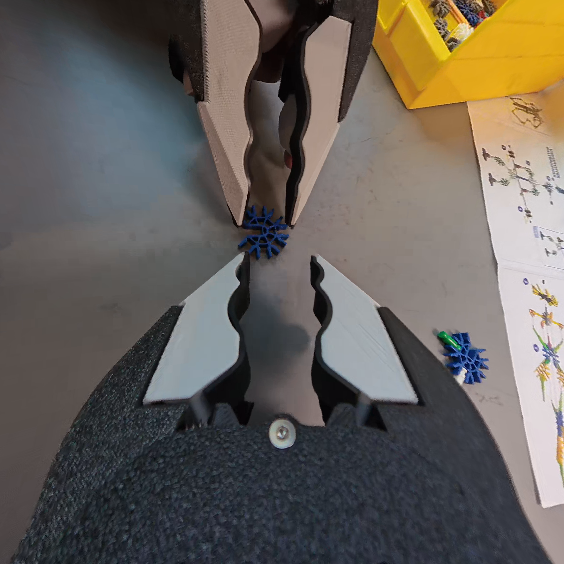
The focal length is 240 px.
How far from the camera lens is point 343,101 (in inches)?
5.08

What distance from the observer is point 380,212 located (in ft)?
0.650

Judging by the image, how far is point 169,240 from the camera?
0.478 ft

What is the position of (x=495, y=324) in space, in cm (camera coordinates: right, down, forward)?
(18.4, 3.6, 20.4)

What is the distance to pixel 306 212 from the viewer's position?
0.584ft

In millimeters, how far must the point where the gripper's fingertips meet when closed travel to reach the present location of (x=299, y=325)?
45

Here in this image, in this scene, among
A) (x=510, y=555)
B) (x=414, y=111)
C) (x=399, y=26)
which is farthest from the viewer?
(x=414, y=111)

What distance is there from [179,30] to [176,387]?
134 millimetres

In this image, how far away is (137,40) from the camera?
0.172m

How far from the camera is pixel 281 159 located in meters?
0.183

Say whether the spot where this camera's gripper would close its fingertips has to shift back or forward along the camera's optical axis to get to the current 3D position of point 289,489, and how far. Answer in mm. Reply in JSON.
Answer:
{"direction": "back", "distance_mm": 109}

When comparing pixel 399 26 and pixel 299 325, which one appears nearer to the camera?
pixel 299 325

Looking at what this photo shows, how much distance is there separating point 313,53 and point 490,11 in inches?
16.79

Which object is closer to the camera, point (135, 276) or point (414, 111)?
point (135, 276)

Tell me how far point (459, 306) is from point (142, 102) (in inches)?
11.19

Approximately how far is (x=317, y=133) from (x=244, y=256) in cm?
8.0

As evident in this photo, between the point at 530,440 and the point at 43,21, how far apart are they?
458mm

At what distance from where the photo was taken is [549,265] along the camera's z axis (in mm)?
242

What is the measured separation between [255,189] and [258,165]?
2.1cm

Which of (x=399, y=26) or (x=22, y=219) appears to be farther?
(x=399, y=26)

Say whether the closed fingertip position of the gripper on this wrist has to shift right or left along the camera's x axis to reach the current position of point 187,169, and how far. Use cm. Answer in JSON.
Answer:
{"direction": "left", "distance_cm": 6.4}

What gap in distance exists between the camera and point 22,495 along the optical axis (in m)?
0.102

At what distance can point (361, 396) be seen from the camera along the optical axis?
0.063m

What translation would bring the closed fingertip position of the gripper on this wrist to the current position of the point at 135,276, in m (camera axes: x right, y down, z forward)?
(-0.084, 0.011, -0.017)

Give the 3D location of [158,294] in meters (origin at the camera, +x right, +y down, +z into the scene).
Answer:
(-0.072, 0.007, 0.137)

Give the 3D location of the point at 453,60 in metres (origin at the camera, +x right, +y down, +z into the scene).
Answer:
(0.136, -0.175, 0.187)

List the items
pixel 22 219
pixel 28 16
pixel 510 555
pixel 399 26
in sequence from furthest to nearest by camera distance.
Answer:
pixel 399 26
pixel 28 16
pixel 22 219
pixel 510 555
